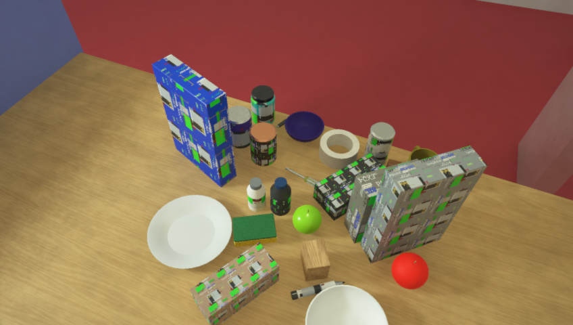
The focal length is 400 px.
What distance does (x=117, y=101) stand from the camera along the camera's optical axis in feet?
4.25

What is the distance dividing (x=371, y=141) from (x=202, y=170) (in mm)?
476

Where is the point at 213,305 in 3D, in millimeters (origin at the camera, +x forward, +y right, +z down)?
(806, -147, 288)

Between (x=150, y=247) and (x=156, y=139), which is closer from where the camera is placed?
(x=150, y=247)

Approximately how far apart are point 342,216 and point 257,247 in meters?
0.26

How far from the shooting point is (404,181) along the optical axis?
742 millimetres

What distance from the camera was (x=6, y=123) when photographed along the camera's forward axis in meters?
1.22

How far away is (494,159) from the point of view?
233.8 centimetres

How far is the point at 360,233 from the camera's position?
3.127ft

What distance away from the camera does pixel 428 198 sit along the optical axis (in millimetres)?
788

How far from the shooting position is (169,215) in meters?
1.01

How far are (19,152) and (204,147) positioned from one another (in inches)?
22.98

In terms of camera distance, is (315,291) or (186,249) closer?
(315,291)

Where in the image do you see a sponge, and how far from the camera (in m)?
(254,229), 0.971 m

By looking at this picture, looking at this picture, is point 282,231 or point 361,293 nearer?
point 361,293

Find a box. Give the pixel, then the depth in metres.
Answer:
(196, 118), 0.934 metres

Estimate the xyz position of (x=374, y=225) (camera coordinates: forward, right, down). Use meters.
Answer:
(0.873, 0.193, 0.137)

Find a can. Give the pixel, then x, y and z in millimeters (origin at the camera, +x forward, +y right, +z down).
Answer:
(380, 141), at (1058, 249, -57)

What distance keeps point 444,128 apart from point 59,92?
2.10 meters

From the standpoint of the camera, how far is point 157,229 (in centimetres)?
98.3
